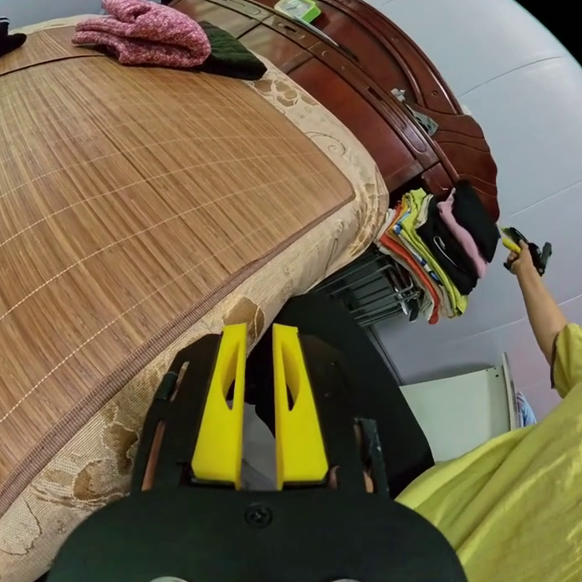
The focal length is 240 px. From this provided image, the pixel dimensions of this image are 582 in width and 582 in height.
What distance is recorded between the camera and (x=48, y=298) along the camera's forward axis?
0.380 feet

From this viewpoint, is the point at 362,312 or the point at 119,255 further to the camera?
the point at 362,312

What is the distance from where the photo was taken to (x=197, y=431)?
2.39 inches

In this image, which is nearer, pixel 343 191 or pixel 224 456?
pixel 224 456

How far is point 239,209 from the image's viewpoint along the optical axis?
0.971 feet

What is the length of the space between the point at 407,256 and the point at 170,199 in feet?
2.043

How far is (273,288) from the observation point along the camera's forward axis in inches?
11.15

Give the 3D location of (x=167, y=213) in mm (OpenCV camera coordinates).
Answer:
(-125, -85, 221)

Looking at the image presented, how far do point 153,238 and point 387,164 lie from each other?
31.39 inches

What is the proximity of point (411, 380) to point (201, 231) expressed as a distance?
1462 millimetres

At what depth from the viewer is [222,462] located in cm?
5.3

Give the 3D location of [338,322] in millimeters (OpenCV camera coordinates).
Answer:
(64, 40, 313)

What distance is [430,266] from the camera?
0.620m

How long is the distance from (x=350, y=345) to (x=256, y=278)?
0.147 m

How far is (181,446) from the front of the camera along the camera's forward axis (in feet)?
0.179

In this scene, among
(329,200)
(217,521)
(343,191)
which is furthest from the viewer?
(343,191)

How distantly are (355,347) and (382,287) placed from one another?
562 mm

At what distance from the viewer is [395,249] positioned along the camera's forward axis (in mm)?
657

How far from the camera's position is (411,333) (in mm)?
1188

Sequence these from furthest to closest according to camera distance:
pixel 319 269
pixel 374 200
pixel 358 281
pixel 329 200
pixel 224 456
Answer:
pixel 358 281
pixel 374 200
pixel 329 200
pixel 319 269
pixel 224 456

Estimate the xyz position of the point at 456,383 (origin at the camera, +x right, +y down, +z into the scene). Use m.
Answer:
(0.627, 0.308, 0.722)

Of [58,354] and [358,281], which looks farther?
[358,281]

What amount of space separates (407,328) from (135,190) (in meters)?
1.294
